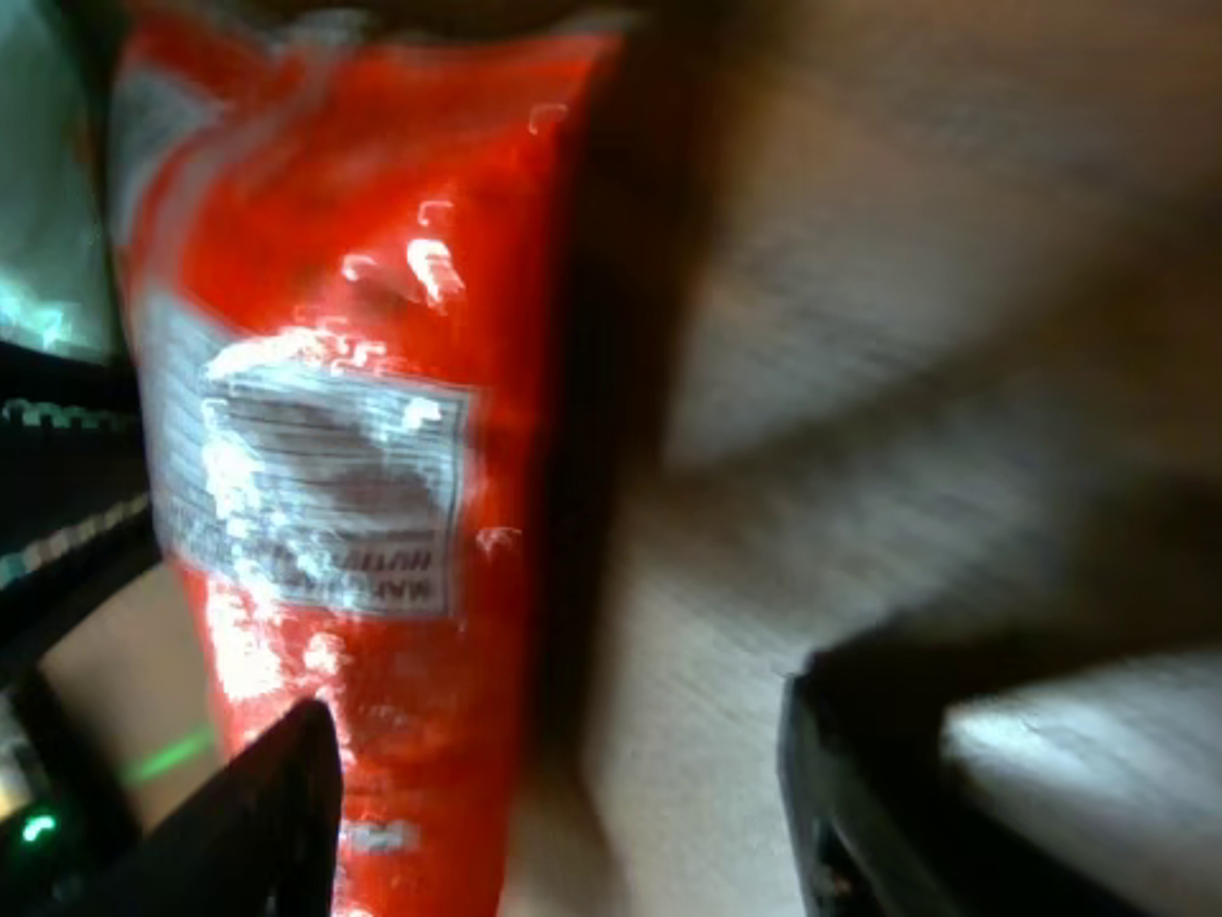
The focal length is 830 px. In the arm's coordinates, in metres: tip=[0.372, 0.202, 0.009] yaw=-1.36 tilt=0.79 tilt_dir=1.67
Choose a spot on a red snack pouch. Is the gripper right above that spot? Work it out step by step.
Red snack pouch: pixel (342, 169)
Going straight down, the gripper lands at: (663, 676)
Gap right in the image ≈ -0.024 m
Gap up in the image ≈ 0.063 m
Image right, in the arm's axes = (cos(yaw), sin(yaw)) = (cos(-1.36), sin(-1.36)) = (0.209, -0.978)
Image up, in the arm's axes = (-sin(yaw), cos(yaw)) = (0.978, 0.209)
Move = gap right × image right + gap up × image up = -0.024 × (0.209, -0.978) + 0.063 × (0.978, 0.209) = (0.057, 0.037) m
Target = tip + move = (0.372, 0.202) + (0.057, 0.037) = (0.429, 0.239) m
Length of the move = √(0.057² + 0.037²) = 0.068 m
Lined up (within 0.02 m)? 0.068 ≥ 0.02, so no
